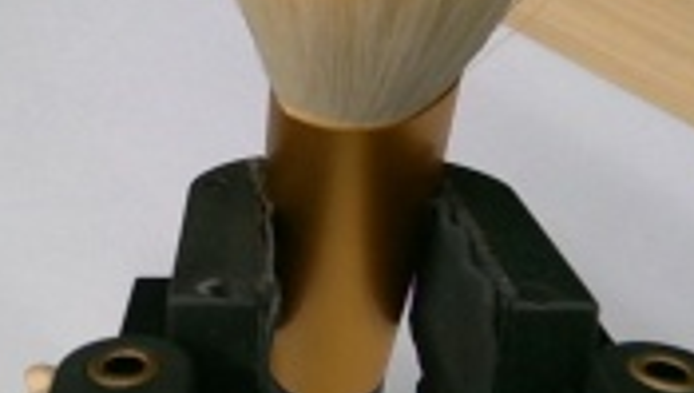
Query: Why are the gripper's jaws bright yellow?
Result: They aren't yellow; they're black.
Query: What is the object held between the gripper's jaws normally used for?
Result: It is normally used for applying makeup powder to the face.
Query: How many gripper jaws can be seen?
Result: Two jaws.
Query: Distance of the brush at (x=366, y=109) relative to the surface at (x=608, y=69)?
Result: 296mm
Query: Which is nearest the camera out of the surface at (x=89, y=140) and the brush at (x=366, y=109)?
Result: the brush at (x=366, y=109)
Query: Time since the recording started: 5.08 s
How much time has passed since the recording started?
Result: 5.08 s
